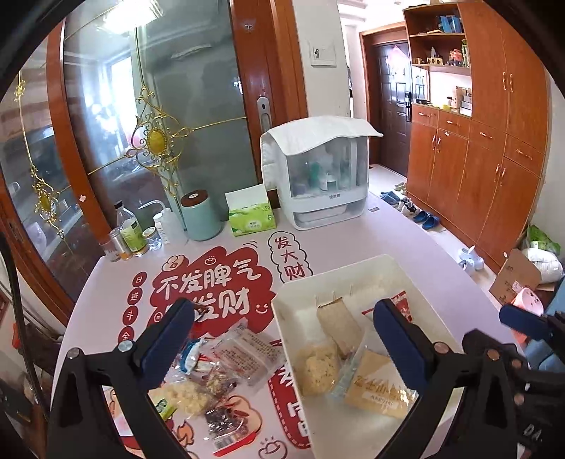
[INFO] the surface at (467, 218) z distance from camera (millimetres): 1316
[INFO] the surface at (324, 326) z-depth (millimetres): 370
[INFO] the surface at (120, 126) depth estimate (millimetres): 475
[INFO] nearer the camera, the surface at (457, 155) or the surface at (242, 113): surface at (242, 113)
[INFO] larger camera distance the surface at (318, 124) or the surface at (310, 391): surface at (318, 124)
